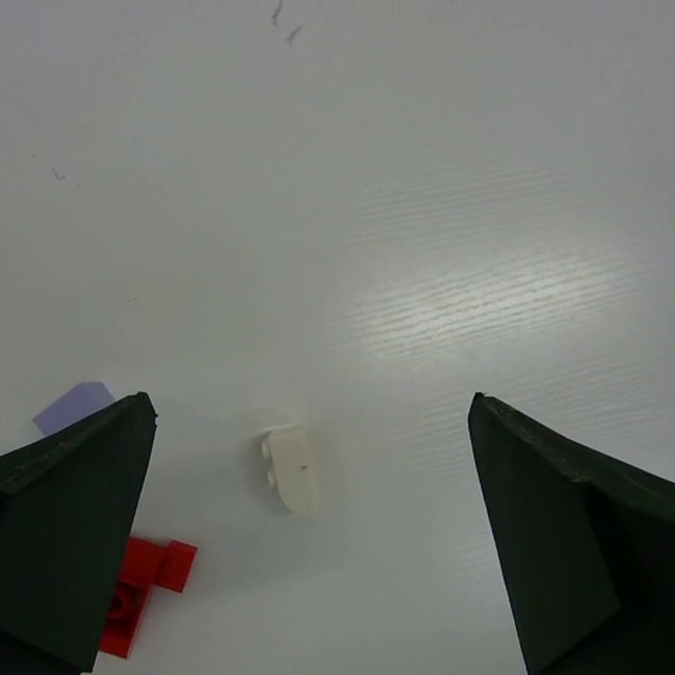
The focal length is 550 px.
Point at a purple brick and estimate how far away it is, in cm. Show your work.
Location: (86, 397)
Endpoints: (37, 424), (105, 388)
Span in the image = sqrt((105 - 37)**2 + (424 - 388)**2) = 77 px
Physical span ~ 4.2 cm
Depth = focal length * physical span / span in the image = 550 * 4.2 / 77 = 30.0 cm
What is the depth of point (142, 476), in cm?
14.3
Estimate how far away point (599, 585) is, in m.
0.079
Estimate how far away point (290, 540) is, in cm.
32.1
